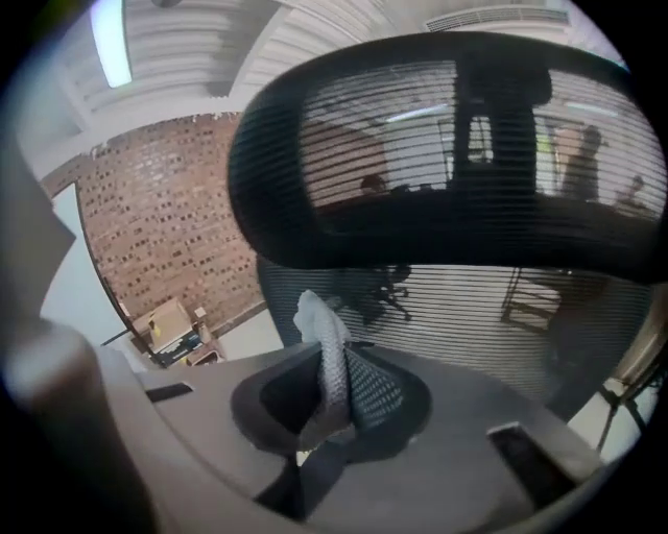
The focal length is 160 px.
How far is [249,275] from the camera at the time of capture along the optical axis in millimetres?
1650

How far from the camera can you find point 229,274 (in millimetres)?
1491

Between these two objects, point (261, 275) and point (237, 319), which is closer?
point (261, 275)

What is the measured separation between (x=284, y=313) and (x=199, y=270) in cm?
167.7

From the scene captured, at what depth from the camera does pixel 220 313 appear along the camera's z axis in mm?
1473

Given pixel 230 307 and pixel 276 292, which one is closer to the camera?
pixel 276 292

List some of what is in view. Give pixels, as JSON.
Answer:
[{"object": "curved headrest", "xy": [450, 145]}, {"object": "grey cloth", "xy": [325, 356]}]

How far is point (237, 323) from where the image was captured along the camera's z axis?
5.204 feet

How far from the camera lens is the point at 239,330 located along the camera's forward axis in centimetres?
153.2

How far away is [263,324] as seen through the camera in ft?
5.163

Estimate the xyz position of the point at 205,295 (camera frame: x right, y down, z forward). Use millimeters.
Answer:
(-1337, 305, 1345)

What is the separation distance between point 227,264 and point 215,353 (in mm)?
871

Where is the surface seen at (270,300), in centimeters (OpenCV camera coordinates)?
(-8.4, 4.6, 19.7)

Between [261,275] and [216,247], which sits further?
[216,247]

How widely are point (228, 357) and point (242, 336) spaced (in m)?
0.271

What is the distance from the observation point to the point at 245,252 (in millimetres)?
1580

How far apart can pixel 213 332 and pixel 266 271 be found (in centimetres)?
189.7

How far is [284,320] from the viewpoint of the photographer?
0.637ft
